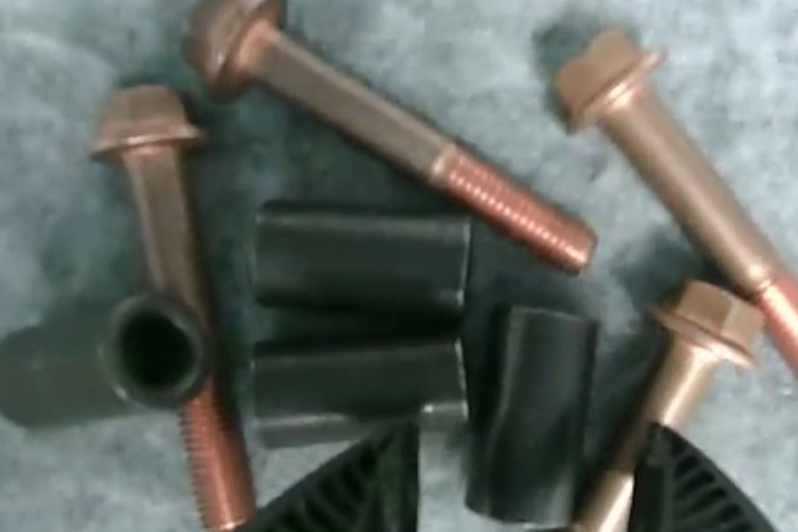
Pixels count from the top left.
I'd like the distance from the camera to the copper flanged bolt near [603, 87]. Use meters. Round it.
0.12 meters
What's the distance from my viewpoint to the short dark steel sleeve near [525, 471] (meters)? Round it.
0.12 meters
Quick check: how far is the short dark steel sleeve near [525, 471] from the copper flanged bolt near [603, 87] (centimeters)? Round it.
6 centimeters
